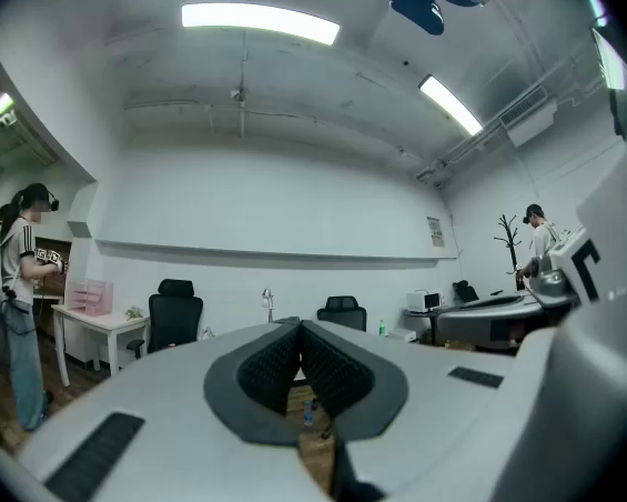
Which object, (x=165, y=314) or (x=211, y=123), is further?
(x=211, y=123)

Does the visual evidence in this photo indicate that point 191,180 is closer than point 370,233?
Yes

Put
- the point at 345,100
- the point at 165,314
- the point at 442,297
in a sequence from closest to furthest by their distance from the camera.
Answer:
the point at 165,314
the point at 345,100
the point at 442,297

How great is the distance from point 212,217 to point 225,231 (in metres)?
0.210

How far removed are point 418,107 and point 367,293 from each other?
257.0 cm

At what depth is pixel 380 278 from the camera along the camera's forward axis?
2.121 m

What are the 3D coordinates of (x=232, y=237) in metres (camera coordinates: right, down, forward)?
(-0.772, -0.129, 1.483)

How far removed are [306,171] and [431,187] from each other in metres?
2.702

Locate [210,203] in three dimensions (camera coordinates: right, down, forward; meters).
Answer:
(-1.039, -0.474, 1.469)

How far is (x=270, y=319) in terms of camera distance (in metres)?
1.131

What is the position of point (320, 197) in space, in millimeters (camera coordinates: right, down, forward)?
(84, -639, 1926)

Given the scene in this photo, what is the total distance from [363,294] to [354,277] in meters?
0.246

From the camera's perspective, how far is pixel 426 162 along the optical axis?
2.357 m

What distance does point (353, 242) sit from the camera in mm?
1933

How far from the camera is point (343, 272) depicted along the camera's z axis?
1.960 metres

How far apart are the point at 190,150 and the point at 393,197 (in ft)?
9.383

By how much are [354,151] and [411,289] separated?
2.210 m

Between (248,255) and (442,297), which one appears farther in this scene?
(442,297)

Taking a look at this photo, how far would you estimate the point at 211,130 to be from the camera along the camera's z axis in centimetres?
154.3

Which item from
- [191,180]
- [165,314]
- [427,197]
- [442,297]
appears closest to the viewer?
[165,314]

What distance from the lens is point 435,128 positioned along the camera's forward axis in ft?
6.216

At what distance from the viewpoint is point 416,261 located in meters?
2.437

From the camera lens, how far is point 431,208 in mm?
2739
